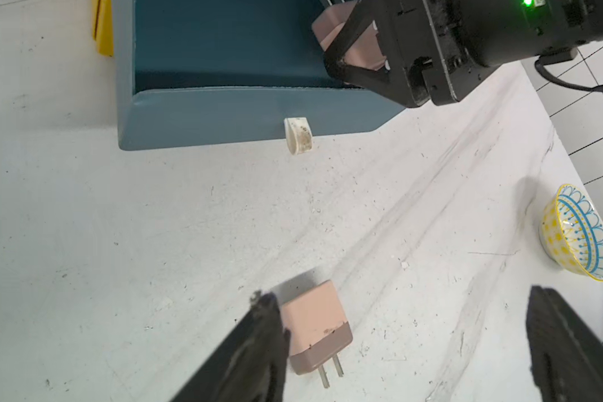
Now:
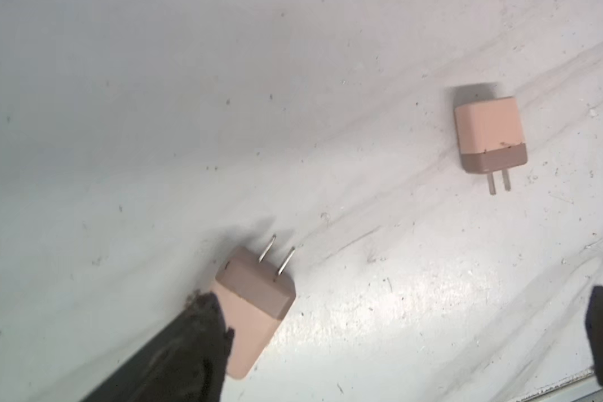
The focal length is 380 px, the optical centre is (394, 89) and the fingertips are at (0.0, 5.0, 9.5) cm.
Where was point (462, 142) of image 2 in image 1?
[289, 344]
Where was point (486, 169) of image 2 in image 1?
[315, 365]
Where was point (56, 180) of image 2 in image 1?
out of view
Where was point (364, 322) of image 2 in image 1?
out of view
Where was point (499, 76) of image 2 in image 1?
[316, 261]
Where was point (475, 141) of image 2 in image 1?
[299, 340]
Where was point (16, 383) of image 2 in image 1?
out of view
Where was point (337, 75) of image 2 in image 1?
[141, 322]
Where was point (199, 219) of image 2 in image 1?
out of view
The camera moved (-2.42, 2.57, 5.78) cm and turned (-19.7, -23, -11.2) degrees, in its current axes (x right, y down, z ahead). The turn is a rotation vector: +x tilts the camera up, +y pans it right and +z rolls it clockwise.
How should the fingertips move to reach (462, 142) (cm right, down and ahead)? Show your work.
Same point in image 1: (289, 344)
Lens distortion: small
With the camera's turn undone = (289, 344) rotated by (19.7, 23, 11.2) degrees = (421, 172)
Shift in x = 421 − 462 = -41 px
Pixels from centre = 421 − 394 = 27 px
Depth = (focal length × move right − pixels from centre × move ahead) ÷ shift = (380 × (-2.42) − 27 × 5.78) ÷ (-41) = (-919.6 − 156.06) ÷ (-41) = -1075.66 ÷ (-41) = 26.2 cm
Right of the camera ≈ 4.7 cm
Down from the camera ≈ 3.5 cm
Offset = (right, down, depth) − fingertips = (4.7, 3.5, 26.2) − (0.0, 5.0, 9.5) = (4.7, -1.5, 16.7) cm
If I closed now, would that point be between the fingertips? no
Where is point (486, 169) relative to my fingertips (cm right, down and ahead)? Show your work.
Same point in image 1: (315, 365)
Lens distortion: small
With the camera's turn undone = (315, 365) rotated by (19.7, 23, 11.2) degrees = (438, 194)
Shift in x = 438 − 486 = -48 px
Pixels from centre = 438 − 394 = 44 px
Depth = (focal length × move right − pixels from centre × move ahead) ÷ shift = (380 × (-2.42) − 44 × 5.78) ÷ (-48) = (-919.6 − 254.32) ÷ (-48) = -1173.92 ÷ (-48) = 24.5 cm
Right of the camera ≈ 5.8 cm
Down from the camera ≈ 4.8 cm
Offset = (right, down, depth) − fingertips = (5.8, 4.8, 24.5) − (0.0, 5.0, 9.5) = (5.8, -0.2, 15.0) cm
If I closed now, would that point be between the fingertips? no
